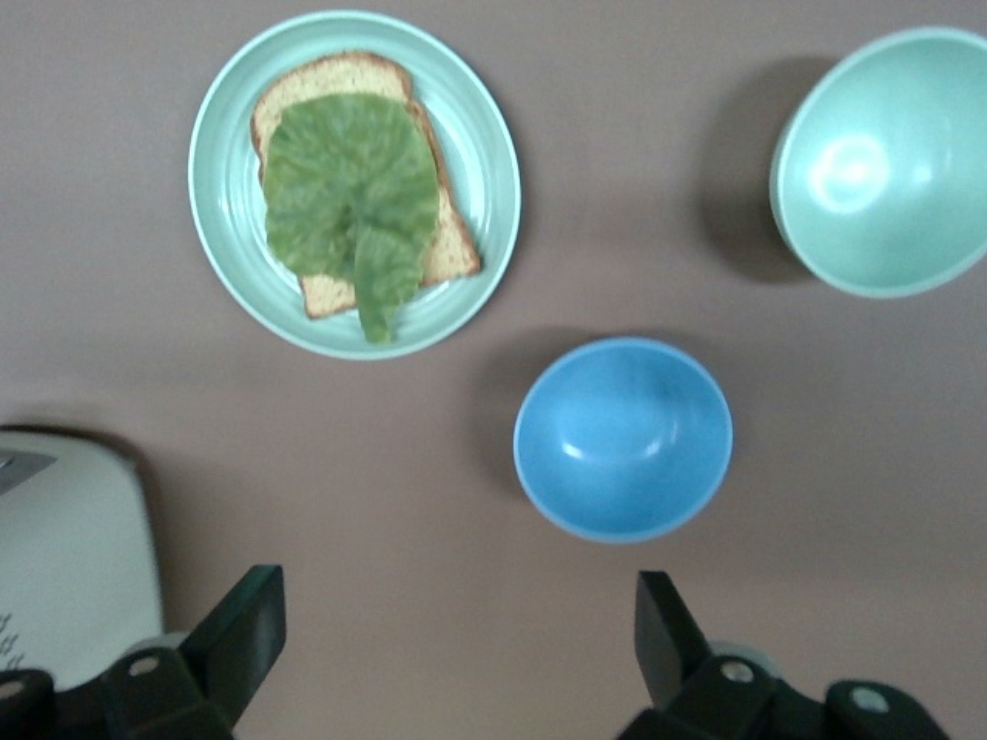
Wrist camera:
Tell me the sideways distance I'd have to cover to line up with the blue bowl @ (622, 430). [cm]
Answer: Probably 9 centimeters right.
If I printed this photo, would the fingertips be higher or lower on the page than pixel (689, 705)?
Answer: The fingertips are higher in the photo.
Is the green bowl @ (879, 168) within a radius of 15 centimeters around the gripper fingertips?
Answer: No
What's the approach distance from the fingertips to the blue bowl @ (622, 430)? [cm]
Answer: I'd say 25 centimeters.
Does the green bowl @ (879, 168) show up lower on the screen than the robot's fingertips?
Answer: No.
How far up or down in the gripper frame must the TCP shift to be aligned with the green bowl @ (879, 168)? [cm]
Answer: Go 17 centimeters up.
